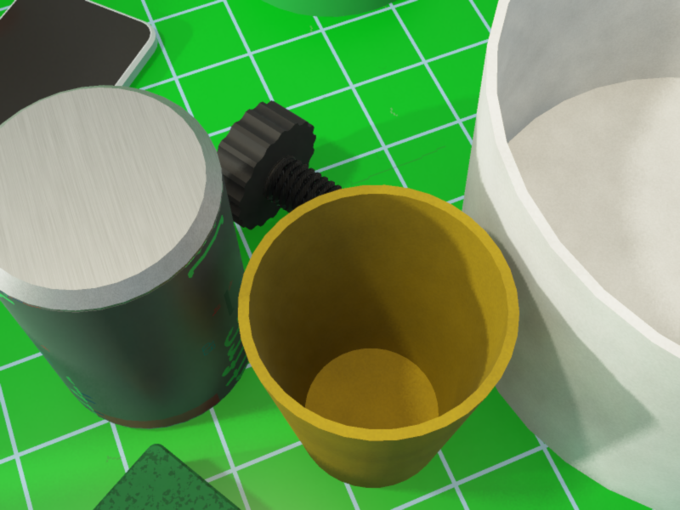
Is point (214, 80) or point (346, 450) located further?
point (214, 80)

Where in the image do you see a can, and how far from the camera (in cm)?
(121, 252), 25.0 cm

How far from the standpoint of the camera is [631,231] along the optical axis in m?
0.372

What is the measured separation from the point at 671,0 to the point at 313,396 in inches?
8.13

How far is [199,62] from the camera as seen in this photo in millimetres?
420

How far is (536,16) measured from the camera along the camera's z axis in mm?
329

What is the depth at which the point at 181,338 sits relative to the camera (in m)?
0.282

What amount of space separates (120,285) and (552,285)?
0.379ft

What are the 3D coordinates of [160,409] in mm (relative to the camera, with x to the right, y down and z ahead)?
(-61, 52, 320)

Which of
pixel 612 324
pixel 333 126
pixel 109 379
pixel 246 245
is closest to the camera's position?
pixel 612 324

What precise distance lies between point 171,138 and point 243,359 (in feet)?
0.334

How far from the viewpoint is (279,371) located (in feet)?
0.968

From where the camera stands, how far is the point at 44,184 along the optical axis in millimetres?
260

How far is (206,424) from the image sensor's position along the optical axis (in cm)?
34.1

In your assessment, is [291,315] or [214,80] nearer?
[291,315]

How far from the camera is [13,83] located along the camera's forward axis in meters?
0.405

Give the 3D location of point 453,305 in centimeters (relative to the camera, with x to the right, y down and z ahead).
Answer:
(3.6, 1.6, 30.1)

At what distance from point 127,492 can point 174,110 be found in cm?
12.4
